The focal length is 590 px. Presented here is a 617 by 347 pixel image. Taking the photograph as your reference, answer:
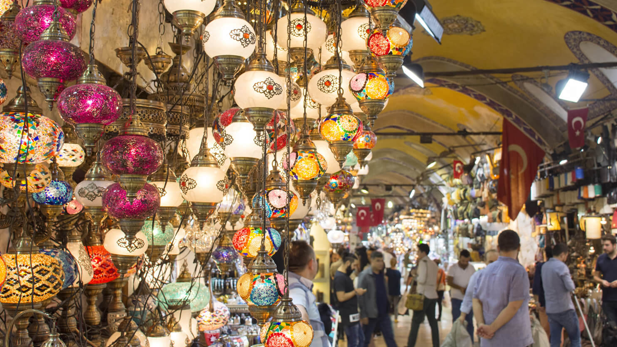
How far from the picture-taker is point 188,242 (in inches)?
94.6

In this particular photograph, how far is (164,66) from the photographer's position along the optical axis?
2142 millimetres

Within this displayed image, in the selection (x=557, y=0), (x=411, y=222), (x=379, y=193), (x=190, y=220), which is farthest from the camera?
(x=379, y=193)

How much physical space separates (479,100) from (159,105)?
931 centimetres

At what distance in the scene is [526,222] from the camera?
11975 millimetres

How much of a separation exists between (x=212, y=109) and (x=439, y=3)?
5.96 m

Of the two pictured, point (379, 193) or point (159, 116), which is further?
point (379, 193)

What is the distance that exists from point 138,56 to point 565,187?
8954 mm

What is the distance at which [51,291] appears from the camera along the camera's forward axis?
1.28m

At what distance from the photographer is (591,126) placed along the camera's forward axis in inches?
340

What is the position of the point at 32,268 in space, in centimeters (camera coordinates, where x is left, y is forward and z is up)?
(56, 126, -20)

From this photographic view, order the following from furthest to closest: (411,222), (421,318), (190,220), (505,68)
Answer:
(411,222), (505,68), (421,318), (190,220)

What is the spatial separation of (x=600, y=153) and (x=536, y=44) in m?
1.93

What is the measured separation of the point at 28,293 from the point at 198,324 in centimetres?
146

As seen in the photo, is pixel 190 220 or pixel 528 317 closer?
pixel 190 220

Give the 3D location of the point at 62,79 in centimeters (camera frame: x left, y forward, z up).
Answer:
(49, 121, 19)

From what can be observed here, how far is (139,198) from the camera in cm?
130

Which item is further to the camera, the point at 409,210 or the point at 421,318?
the point at 409,210

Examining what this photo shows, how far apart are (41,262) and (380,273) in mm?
6640

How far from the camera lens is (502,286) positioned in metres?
3.80

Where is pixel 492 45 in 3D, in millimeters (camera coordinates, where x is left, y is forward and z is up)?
(-2748, 8658, 1914)

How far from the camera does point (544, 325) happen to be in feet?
24.7

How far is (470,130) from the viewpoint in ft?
44.2
